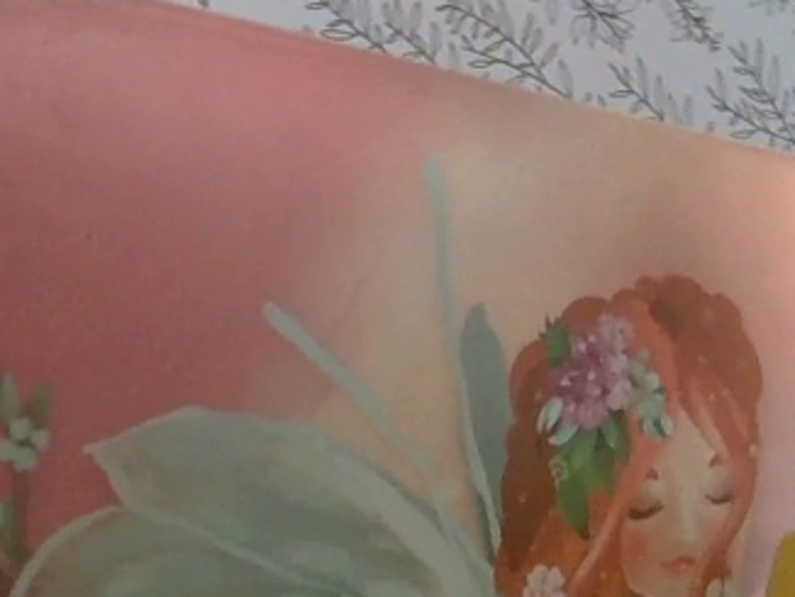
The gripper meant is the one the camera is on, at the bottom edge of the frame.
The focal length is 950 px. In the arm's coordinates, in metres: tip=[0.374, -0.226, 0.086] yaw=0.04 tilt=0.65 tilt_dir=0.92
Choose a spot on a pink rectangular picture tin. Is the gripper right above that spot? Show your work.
Pink rectangular picture tin: pixel (332, 430)
Going straight down, the gripper lands at: (302, 577)
Error right in the image ≈ -0.004 m
Error up in the image ≈ 0.017 m
Image right, in the arm's axes = (cos(yaw), sin(yaw)) = (cos(0.04), sin(0.04)) = (0.999, 0.040)
Image up, in the arm's axes = (-sin(yaw), cos(yaw)) = (-0.040, 0.999)
Move = error right × image right + error up × image up = -0.004 × (0.999, 0.040) + 0.017 × (-0.040, 0.999) = (-0.005, 0.017) m
Goal = tip + move = (0.374, -0.226) + (-0.005, 0.017) = (0.369, -0.209) m
Distance to move = √((-0.005)² + 0.017²) = 0.018 m
Lined up (within 0.02 m)? 0.018 < 0.02, so yes
